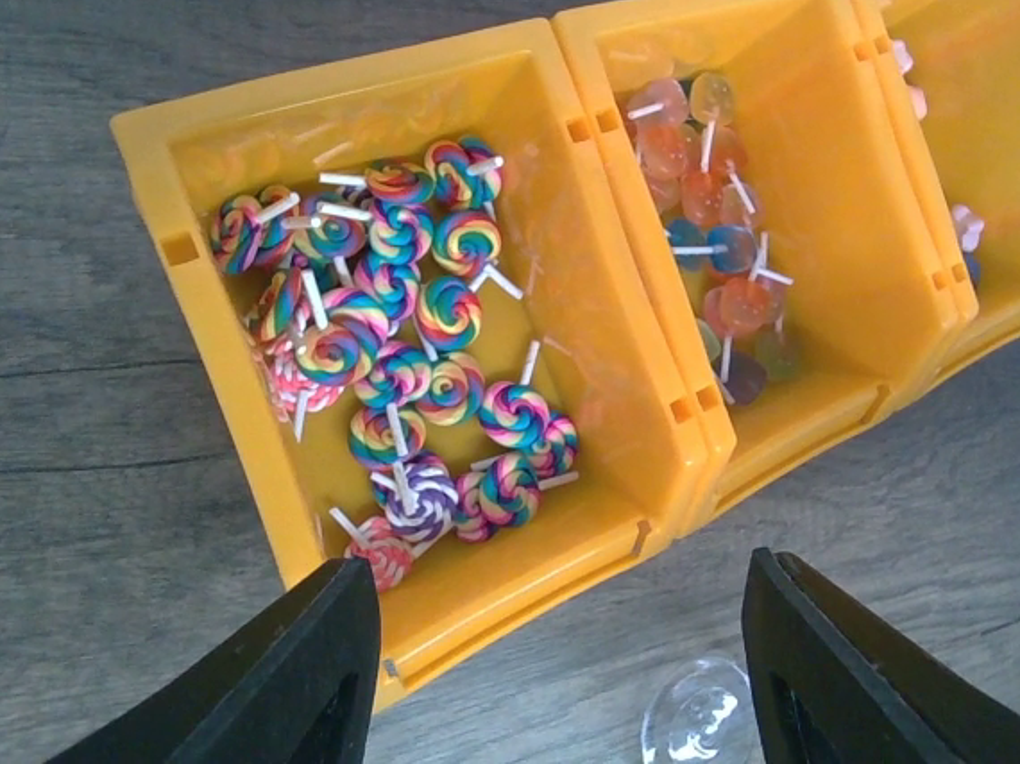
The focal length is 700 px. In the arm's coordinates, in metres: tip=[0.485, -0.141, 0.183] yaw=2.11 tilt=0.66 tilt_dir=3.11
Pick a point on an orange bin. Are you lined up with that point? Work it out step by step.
Orange bin: pixel (498, 84)
Spot straight below the gripper: (387, 488)
Gap right in the image: about 0.024 m
Gap up in the image: about 0.126 m
Image right, in the arm's axes = (cos(yaw), sin(yaw)) = (cos(2.11), sin(2.11)) = (-0.513, 0.858)
Image up, in the arm's axes = (-sin(yaw), cos(yaw)) = (-0.858, -0.513)
Move = gap right * image right + gap up * image up = 0.024 * (-0.513, 0.858) + 0.126 * (-0.858, -0.513) = (-0.120, -0.044) m
New position = tip + move = (0.485, -0.141) + (-0.120, -0.044) = (0.365, -0.185) m
Distance to move = sqrt((-0.120)^2 + (-0.044)^2) = 0.128 m
Lined up (within 0.02 m)? 0.128 >= 0.02, so no
